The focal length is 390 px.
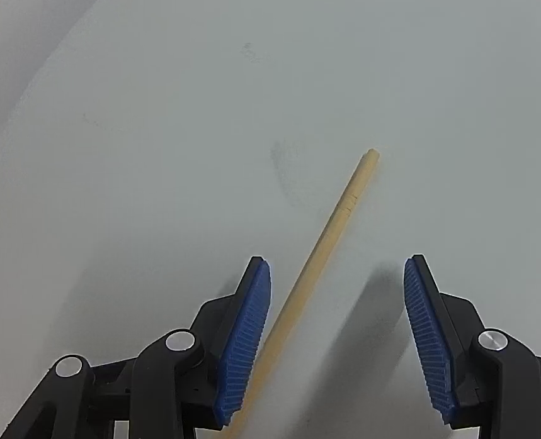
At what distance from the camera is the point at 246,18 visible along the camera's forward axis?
184 millimetres

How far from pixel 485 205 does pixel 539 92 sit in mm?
57

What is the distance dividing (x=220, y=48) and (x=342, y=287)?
0.131m

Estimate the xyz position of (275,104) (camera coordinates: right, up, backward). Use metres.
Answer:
(0.001, 0.047, -0.156)

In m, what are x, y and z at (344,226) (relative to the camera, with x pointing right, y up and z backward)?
(0.025, -0.003, -0.128)

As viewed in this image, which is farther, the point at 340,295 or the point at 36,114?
the point at 36,114

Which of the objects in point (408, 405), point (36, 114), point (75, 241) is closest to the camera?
point (408, 405)

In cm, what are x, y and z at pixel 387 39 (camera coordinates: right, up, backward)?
(4.9, 7.9, -15.1)

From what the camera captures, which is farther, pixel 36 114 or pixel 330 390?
pixel 36 114

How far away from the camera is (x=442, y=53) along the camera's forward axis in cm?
13.9

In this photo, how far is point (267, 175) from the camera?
145 mm

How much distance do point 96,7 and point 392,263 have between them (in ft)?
0.938

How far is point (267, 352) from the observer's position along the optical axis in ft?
0.400

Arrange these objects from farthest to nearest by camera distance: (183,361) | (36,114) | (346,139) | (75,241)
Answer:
(36,114)
(75,241)
(346,139)
(183,361)

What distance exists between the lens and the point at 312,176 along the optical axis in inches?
5.45

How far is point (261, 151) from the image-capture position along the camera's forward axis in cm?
15.0

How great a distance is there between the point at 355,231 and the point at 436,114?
0.177ft

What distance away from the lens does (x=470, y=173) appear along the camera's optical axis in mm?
119

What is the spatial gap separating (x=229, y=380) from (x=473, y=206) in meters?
0.092

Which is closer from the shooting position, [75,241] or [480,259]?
[480,259]

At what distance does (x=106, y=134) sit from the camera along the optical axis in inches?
7.25

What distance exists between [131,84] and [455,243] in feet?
0.576

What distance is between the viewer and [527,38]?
12.9cm
